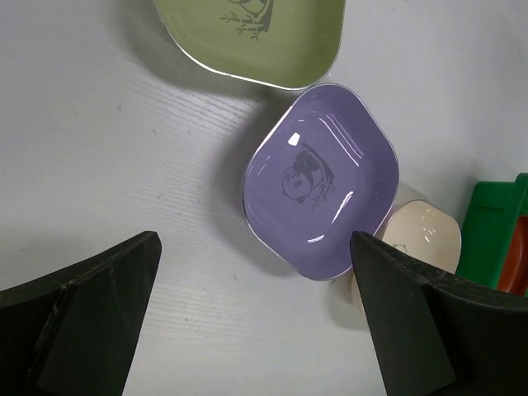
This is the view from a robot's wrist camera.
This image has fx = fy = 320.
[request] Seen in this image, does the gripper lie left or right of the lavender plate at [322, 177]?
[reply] left
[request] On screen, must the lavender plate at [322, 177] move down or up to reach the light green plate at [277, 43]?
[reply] up
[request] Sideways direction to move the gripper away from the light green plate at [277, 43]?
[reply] left
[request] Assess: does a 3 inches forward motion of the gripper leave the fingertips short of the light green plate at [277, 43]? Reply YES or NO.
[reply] YES
